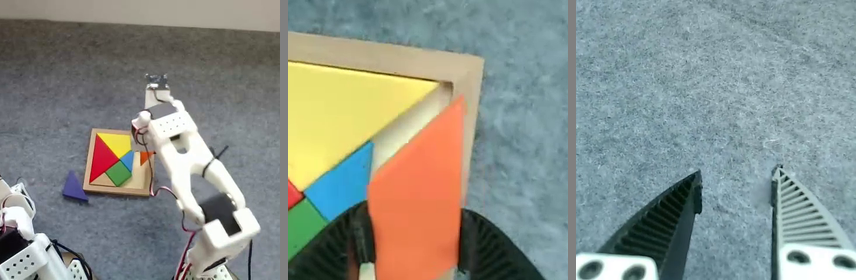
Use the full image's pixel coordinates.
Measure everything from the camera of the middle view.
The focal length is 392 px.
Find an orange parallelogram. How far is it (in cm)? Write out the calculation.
Location: (415, 200)
Endpoints: (367, 203), (460, 205)
Size in the image = √((460 − 367)² + (205 − 203)²) = 93 px
Actual size ≈ 2.8 cm
Depth = focal length × actual size ÷ size in the image = 392 × 2.8 ÷ 93 = 11.8 cm
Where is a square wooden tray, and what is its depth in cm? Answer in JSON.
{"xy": [470, 74], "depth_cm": 13.9}
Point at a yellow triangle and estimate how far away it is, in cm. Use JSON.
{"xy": [310, 108], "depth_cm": 14.6}
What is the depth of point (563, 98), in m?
0.147
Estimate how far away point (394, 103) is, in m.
0.143
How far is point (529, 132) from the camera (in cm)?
15.1
